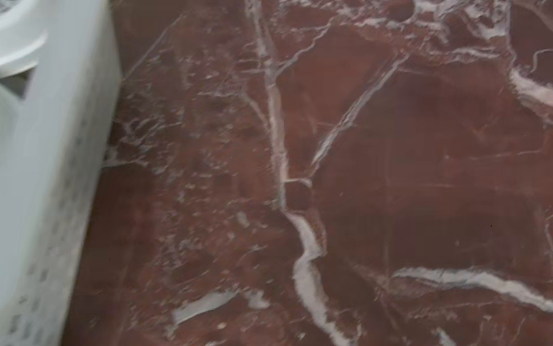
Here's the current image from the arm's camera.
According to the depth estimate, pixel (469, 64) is 0.30 meters from the camera.
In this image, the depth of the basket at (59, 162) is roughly 0.17 meters.
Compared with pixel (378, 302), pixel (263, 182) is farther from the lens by 0.04 meters.
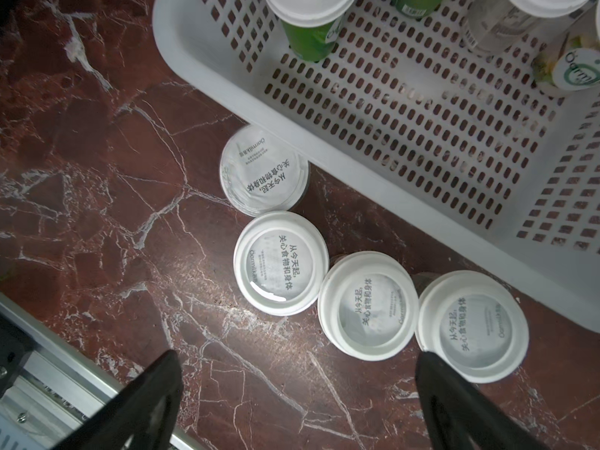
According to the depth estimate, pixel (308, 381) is 0.26 meters from the camera.
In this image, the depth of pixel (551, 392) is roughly 0.25 meters.
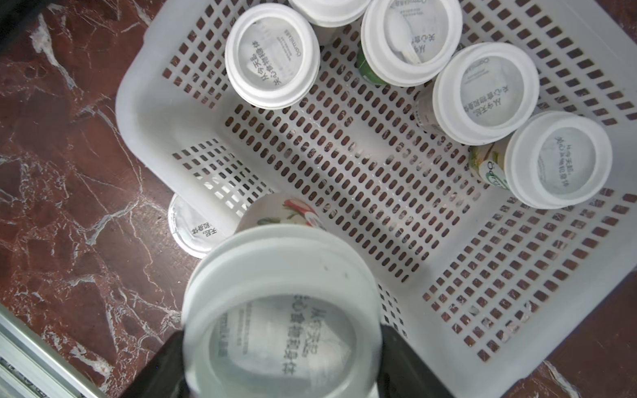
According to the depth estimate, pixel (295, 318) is 0.09 meters from the camera.
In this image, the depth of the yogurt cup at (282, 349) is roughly 0.10 meters.
